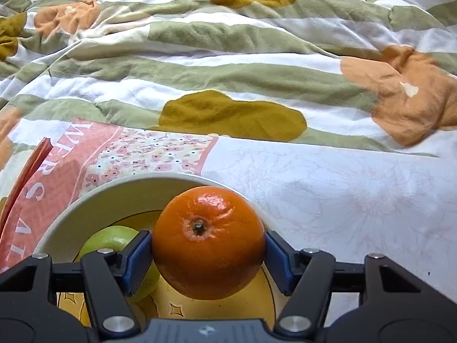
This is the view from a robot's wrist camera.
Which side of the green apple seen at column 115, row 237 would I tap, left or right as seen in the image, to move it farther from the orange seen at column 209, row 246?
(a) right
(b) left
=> (a) right
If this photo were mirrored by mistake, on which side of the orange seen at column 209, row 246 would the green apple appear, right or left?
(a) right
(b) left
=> (a) right
